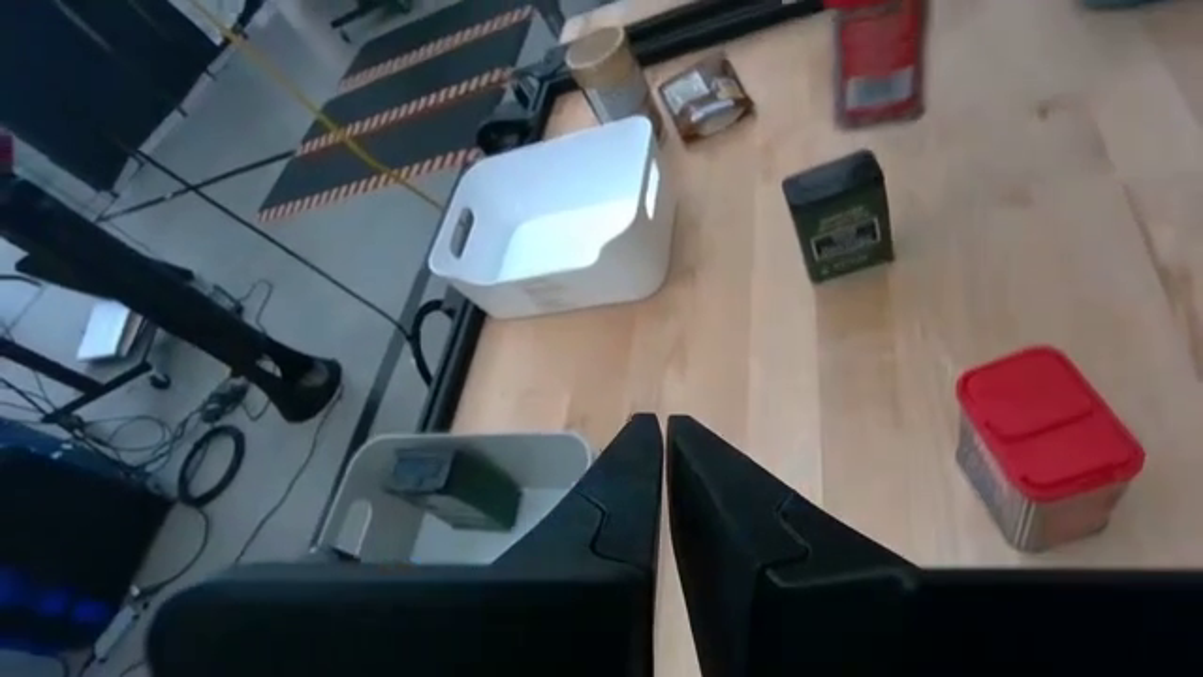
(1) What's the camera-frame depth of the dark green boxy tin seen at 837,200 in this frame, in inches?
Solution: It's roughly 14.8 inches from the lens.
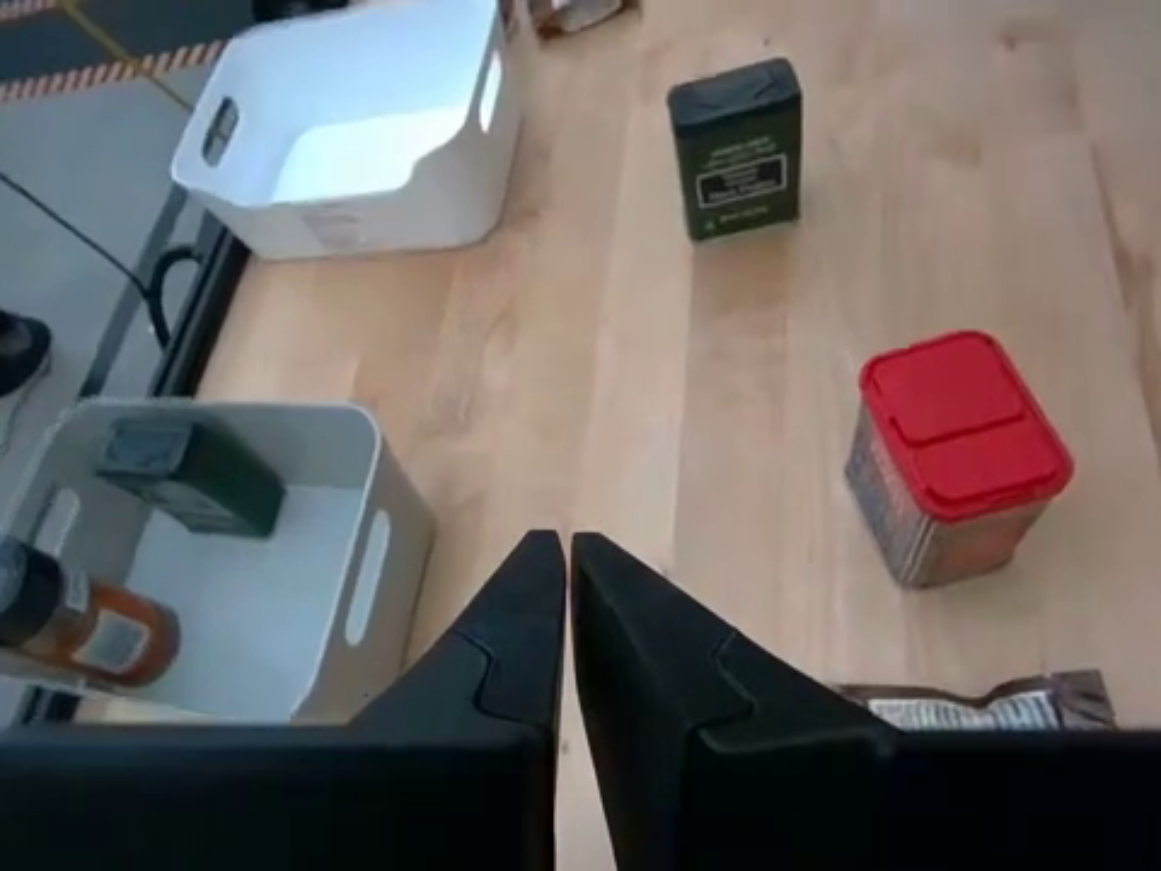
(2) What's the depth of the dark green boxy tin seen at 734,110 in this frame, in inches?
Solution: It's roughly 14.0 inches from the lens.
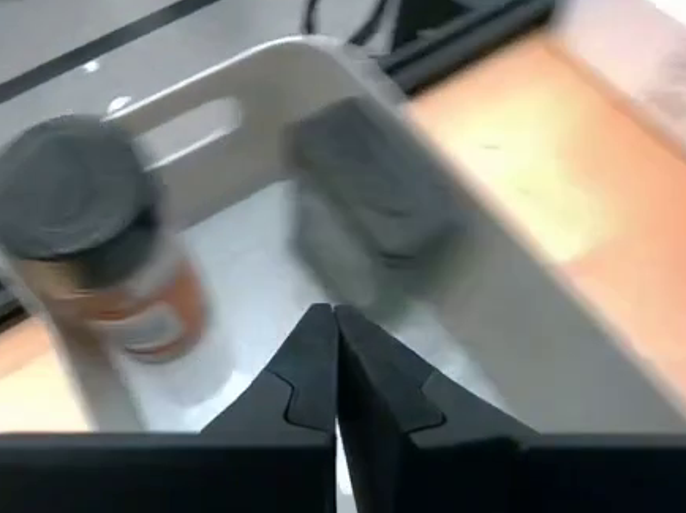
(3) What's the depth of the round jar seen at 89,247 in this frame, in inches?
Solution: It's roughly 4.8 inches from the lens.
